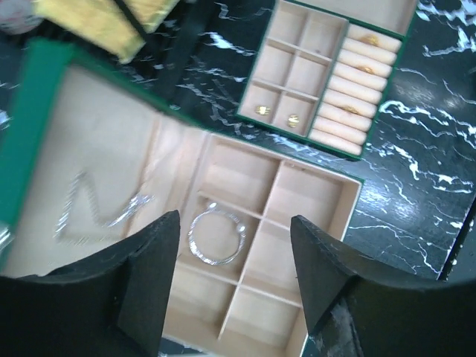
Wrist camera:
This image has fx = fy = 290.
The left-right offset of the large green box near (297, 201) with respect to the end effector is 72 millimetres to the right.
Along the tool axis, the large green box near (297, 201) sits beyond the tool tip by 129 millimetres.
